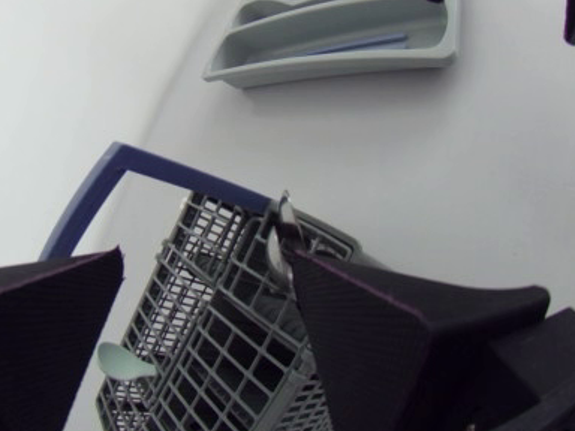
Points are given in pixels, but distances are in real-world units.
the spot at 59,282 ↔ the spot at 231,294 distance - 0.12 meters
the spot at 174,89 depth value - 0.68 meters
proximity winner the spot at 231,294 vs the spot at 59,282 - the spot at 59,282
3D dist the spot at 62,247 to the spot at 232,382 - 0.11 meters
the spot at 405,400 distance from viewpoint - 0.05 meters
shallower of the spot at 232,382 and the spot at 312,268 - the spot at 312,268
